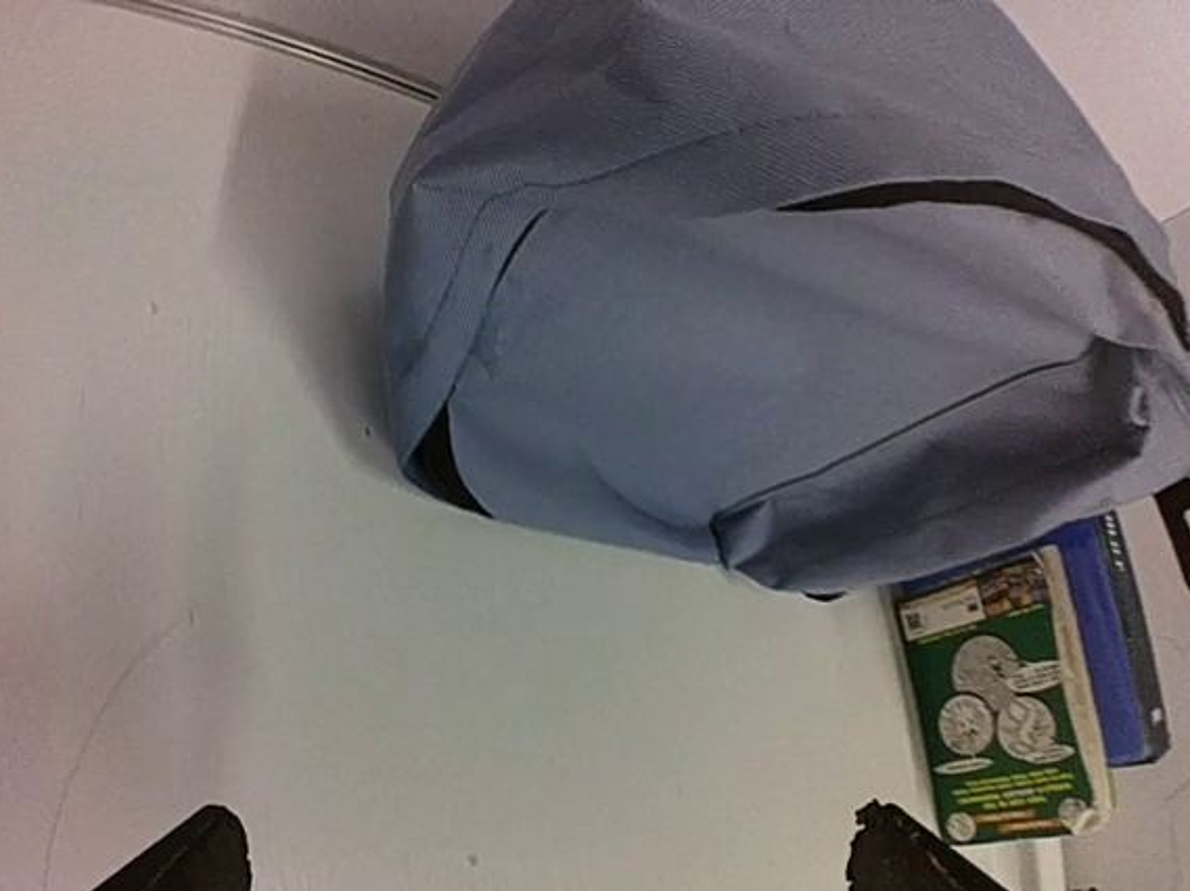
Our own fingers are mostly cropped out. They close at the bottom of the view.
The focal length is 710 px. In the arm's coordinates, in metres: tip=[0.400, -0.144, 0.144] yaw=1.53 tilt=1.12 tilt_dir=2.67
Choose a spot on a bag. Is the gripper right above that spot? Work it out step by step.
Bag: pixel (787, 291)
Going straight down, the gripper lands at: (266, 832)
Offset right in the picture: about 0.074 m
Offset up in the picture: about 0.145 m
Picture right, in the arm's axes = (cos(yaw), sin(yaw)) = (cos(1.53), sin(1.53)) = (0.041, 0.999)
Picture up, in the arm's axes = (-sin(yaw), cos(yaw)) = (-0.999, 0.041)
Move = offset right * picture right + offset up * picture up = 0.074 * (0.041, 0.999) + 0.145 * (-0.999, 0.041) = (-0.142, 0.080) m
Target = tip + move = (0.400, -0.144) + (-0.142, 0.080) = (0.258, -0.064) m
Length of the move = sqrt((-0.142)^2 + 0.080^2) = 0.163 m
Lined up (within 0.02 m)? 0.163 >= 0.02, so no
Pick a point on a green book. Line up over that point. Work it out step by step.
Green book: pixel (996, 659)
Going straight down, the gripper lands at: (266, 832)
Offset right in the picture: about 0.427 m
Offset up in the picture: about 0.100 m
Picture right, in the arm's axes = (cos(yaw), sin(yaw)) = (cos(1.53), sin(1.53)) = (0.041, 0.999)
Picture up, in the arm's axes = (-sin(yaw), cos(yaw)) = (-0.999, 0.041)
Move = offset right * picture right + offset up * picture up = 0.427 * (0.041, 0.999) + 0.100 * (-0.999, 0.041) = (-0.082, 0.431) m
Target = tip + move = (0.400, -0.144) + (-0.082, 0.431) = (0.318, 0.287) m
Length of the move = sqrt((-0.082)^2 + 0.431^2) = 0.439 m
Lined up before the move (within 0.02 m)? 0.439 >= 0.02, so no
